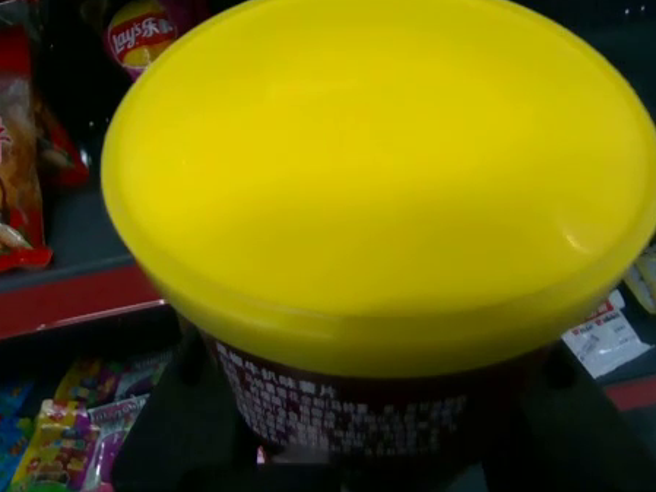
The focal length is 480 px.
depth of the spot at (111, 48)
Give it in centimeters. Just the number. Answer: 49.5
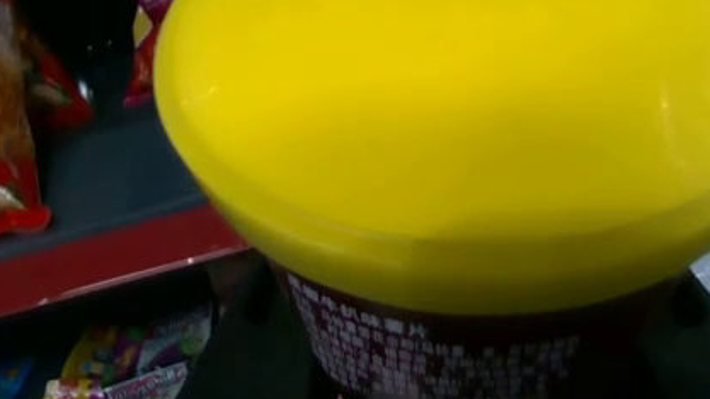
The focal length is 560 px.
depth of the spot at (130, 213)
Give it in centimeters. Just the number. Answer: 39.9
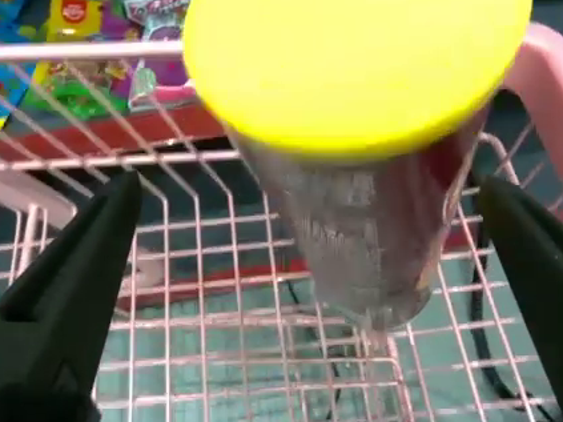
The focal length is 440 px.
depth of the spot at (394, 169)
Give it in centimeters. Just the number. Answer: 7.9
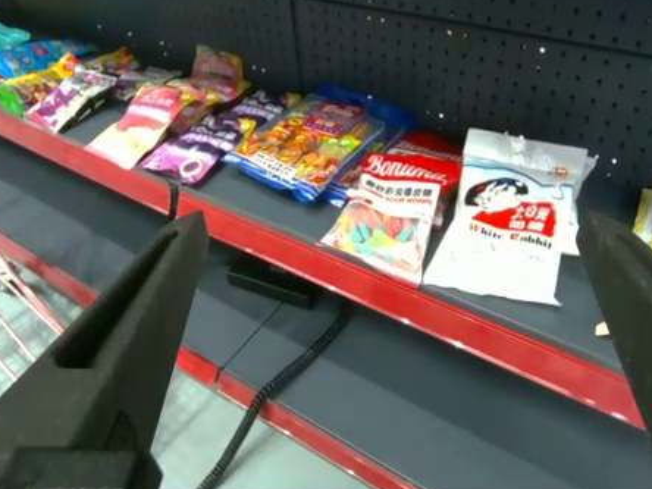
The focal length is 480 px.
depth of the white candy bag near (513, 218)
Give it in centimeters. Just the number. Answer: 50.8
